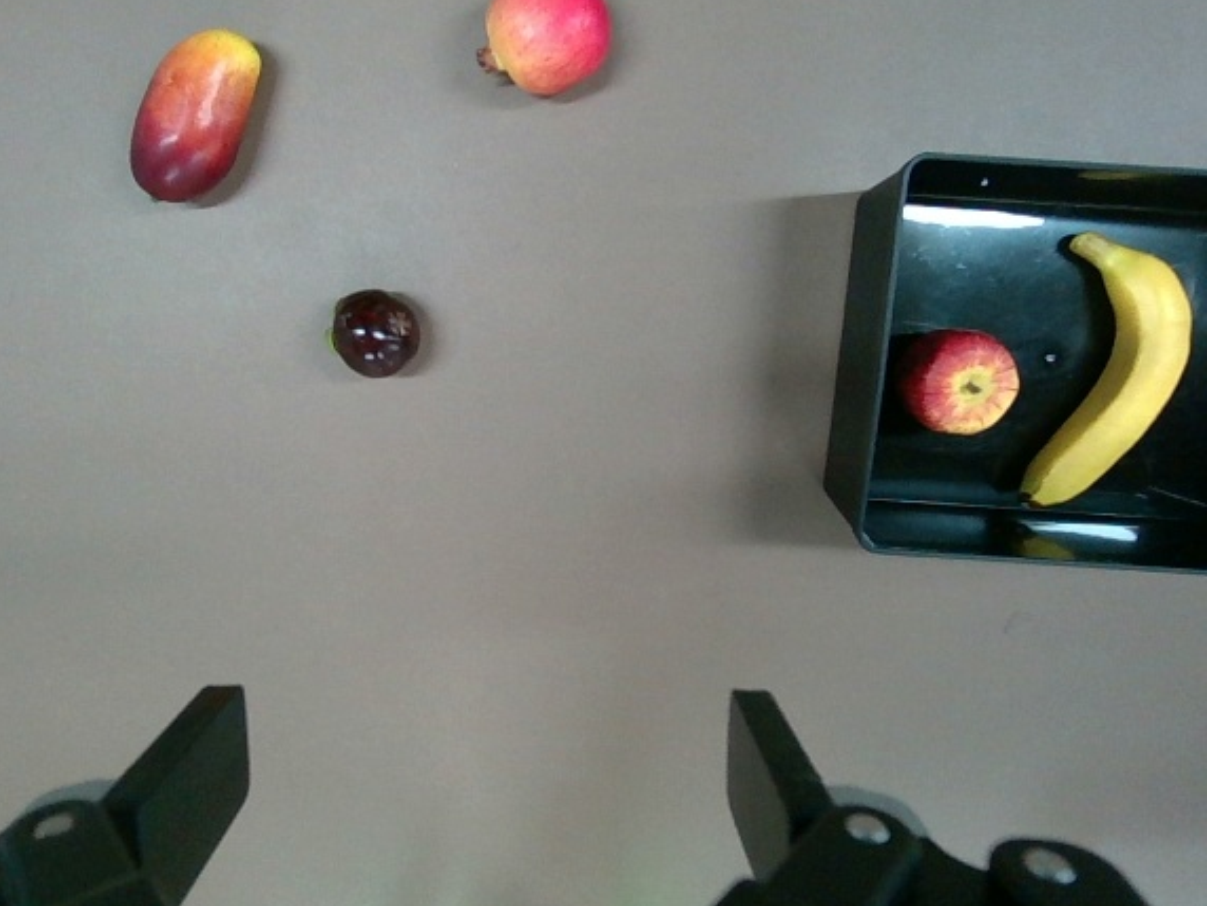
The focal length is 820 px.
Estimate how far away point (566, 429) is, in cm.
60.7
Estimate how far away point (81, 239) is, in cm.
59.7
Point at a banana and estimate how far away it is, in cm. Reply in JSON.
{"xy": [1115, 360], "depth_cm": 56.1}
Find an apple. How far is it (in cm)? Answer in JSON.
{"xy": [961, 383], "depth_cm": 52.6}
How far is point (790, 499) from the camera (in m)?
0.610
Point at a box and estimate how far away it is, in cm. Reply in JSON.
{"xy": [851, 374], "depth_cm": 55.6}
